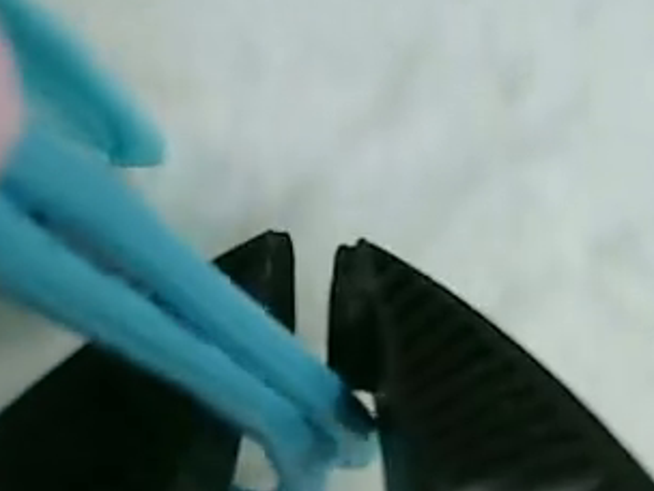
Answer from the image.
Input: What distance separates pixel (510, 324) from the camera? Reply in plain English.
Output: Seen from the camera, pixel (510, 324) lies at a depth of 16.3 cm.
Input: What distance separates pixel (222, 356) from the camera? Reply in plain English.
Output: Seen from the camera, pixel (222, 356) lies at a depth of 9.4 cm.
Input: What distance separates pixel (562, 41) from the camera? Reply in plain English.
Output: Seen from the camera, pixel (562, 41) lies at a depth of 18.3 cm.
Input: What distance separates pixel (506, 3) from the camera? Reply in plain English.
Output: Seen from the camera, pixel (506, 3) lies at a depth of 18.7 cm.
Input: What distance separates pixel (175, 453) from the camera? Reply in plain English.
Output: Seen from the camera, pixel (175, 453) lies at a depth of 9.8 cm.
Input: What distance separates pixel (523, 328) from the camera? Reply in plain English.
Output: Seen from the camera, pixel (523, 328) lies at a depth of 16.3 cm.
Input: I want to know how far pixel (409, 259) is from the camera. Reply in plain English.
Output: The depth of pixel (409, 259) is 16.8 cm.
